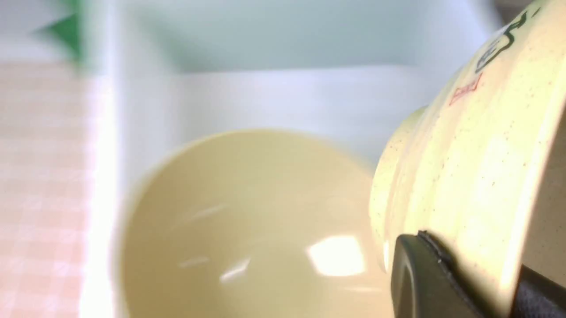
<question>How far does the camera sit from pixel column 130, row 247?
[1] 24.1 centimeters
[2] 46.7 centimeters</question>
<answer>1</answer>
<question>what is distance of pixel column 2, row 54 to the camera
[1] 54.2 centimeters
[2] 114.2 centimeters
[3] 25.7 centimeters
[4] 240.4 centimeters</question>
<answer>1</answer>
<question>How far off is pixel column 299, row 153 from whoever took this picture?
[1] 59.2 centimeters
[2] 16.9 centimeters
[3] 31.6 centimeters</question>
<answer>3</answer>
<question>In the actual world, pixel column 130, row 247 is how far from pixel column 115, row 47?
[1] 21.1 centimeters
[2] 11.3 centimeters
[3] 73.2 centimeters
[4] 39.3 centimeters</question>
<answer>1</answer>
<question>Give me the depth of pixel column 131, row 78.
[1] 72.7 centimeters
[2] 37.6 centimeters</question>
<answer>2</answer>
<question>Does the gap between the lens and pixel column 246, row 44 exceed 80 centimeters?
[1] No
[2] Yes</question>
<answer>1</answer>
